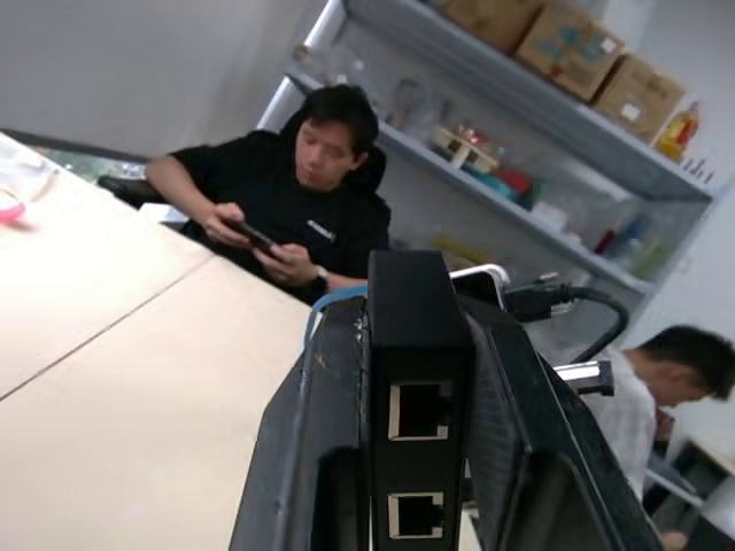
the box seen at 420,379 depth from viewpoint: 7.4cm.
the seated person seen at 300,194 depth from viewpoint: 109.3cm.
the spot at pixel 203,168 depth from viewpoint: 108.3cm.
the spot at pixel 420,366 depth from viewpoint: 7.3cm.
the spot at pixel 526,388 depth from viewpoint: 6.4cm.
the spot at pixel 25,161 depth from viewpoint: 57.3cm.
